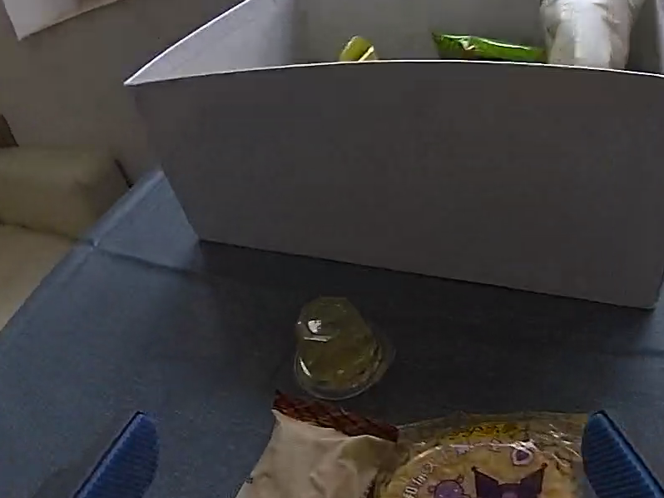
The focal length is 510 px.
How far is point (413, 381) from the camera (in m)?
0.23
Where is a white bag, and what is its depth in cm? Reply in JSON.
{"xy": [586, 21], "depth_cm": 22.9}
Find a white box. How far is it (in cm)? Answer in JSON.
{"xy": [442, 174], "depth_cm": 21.7}
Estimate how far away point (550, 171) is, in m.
0.19
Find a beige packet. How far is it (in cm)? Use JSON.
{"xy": [311, 479], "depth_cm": 17.7}
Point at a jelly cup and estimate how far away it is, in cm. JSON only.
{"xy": [338, 348], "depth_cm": 21.9}
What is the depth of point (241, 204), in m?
0.29
